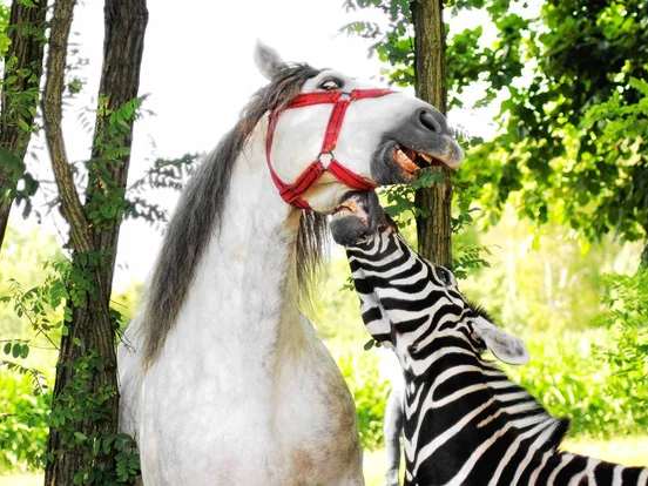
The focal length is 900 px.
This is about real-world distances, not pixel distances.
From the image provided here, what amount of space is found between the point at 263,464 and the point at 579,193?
692 cm

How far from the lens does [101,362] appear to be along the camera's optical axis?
3992 mm

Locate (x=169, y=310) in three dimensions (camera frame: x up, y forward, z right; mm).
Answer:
(-257, 3437, -588)

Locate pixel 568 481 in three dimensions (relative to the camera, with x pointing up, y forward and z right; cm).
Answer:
(-83, 311, 85)

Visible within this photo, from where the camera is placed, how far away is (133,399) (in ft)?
13.2

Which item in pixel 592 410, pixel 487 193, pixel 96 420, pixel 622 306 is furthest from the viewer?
pixel 592 410

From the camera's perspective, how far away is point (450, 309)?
3.37 metres

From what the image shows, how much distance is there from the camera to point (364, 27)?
4502 mm

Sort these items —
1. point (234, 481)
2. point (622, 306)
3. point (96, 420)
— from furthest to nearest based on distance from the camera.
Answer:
point (622, 306), point (96, 420), point (234, 481)

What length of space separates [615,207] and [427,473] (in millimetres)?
6740

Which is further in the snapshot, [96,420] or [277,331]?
[96,420]

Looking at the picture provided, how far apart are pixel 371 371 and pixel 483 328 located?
10514mm

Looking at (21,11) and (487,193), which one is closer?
(21,11)

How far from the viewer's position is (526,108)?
923 cm

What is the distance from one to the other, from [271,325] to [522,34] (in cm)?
746

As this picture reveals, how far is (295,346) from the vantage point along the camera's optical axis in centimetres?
344

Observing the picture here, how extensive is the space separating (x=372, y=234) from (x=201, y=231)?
2.14ft

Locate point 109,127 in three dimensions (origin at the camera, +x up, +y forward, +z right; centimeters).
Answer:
(50, 392, -93)

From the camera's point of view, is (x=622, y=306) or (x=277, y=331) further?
(x=622, y=306)

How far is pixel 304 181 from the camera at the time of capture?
3.15 meters

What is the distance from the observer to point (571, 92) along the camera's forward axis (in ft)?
28.9

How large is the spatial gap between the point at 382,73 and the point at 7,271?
120ft

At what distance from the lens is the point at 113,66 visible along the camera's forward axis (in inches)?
175
